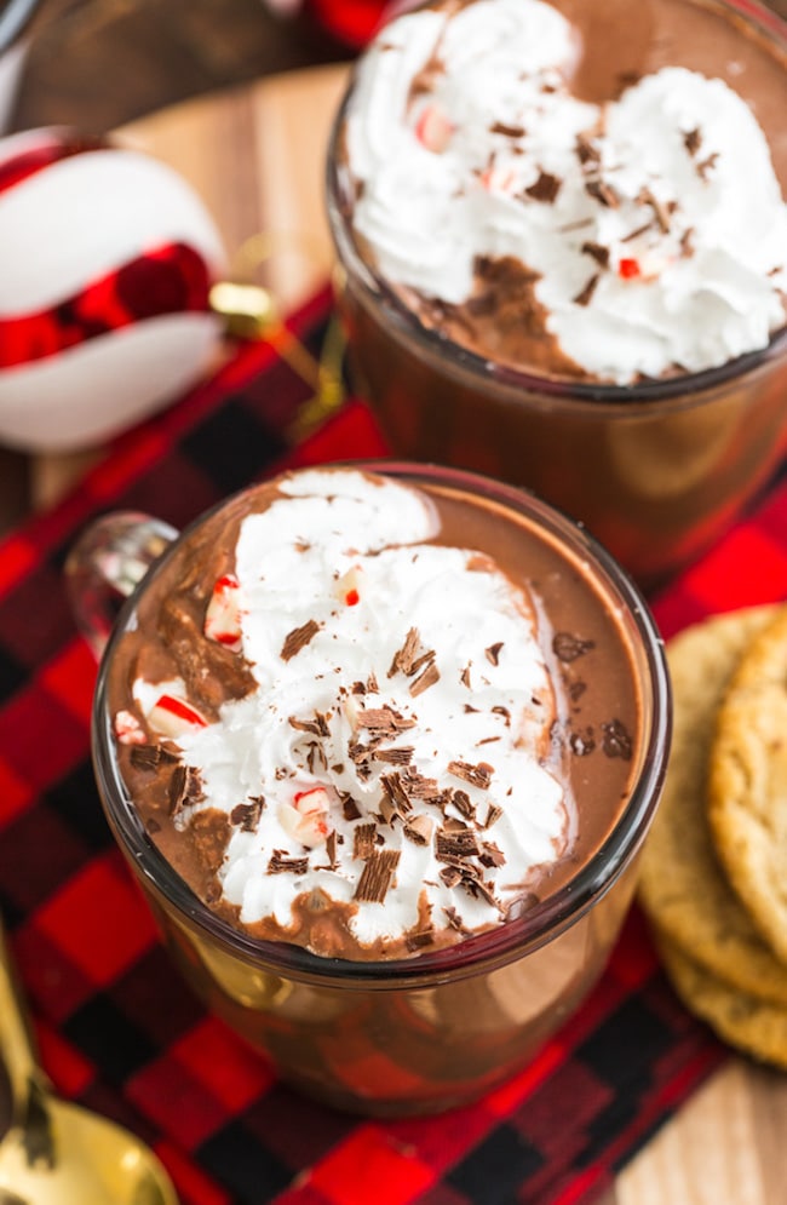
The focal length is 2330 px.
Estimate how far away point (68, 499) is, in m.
0.46
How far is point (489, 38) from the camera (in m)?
0.41
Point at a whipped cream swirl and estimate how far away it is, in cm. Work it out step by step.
Location: (378, 721)
Opposite edges: (334, 470), (414, 946)
Apparent size = √((414 - 334)² + (946 - 470)²) = 483 px
Physical size ≈ 7.0 cm
Depth = focal length × physical size / apparent size = 2330 × 7.0 / 483 = 33.8 cm
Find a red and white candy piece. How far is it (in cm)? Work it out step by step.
Location: (225, 613)
Opposite edges: (224, 646), (225, 573)
Apparent size = √((225 - 224)² + (646 - 573)²) = 73 px
Physical size ≈ 1.1 cm
Depth = focal length × physical size / apparent size = 2330 × 1.1 / 73 = 35.1 cm
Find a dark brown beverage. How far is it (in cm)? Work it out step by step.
Location: (386, 770)
Opposite edges: (362, 470), (411, 1109)
Apparent size = √((411 - 362)² + (1109 - 470)²) = 641 px
Physical size ≈ 9.5 cm
Depth = focal length × physical size / apparent size = 2330 × 9.5 / 641 = 34.5 cm
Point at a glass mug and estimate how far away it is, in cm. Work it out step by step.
Location: (415, 994)
Opposite edges: (197, 520), (498, 1082)
Apparent size = √((498 - 197)² + (1082 - 520)²) = 638 px
Physical size ≈ 9.7 cm
Depth = focal length × physical size / apparent size = 2330 × 9.7 / 638 = 35.4 cm
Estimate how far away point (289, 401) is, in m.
0.47
